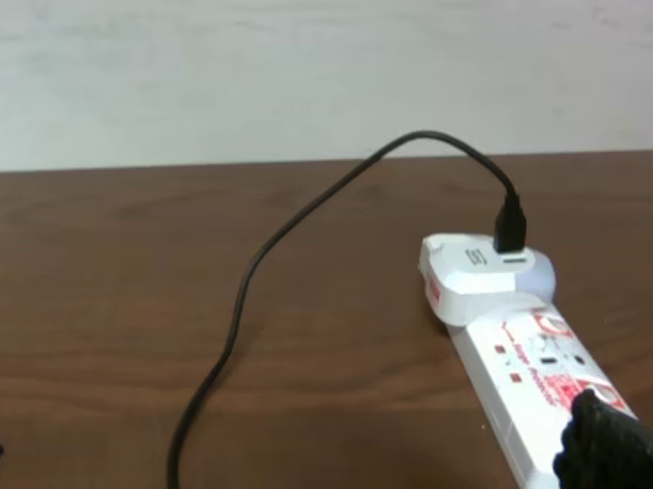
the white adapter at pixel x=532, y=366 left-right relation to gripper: right
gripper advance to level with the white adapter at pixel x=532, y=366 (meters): 0.181
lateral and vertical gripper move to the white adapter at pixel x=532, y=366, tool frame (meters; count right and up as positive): [0.143, -0.112]
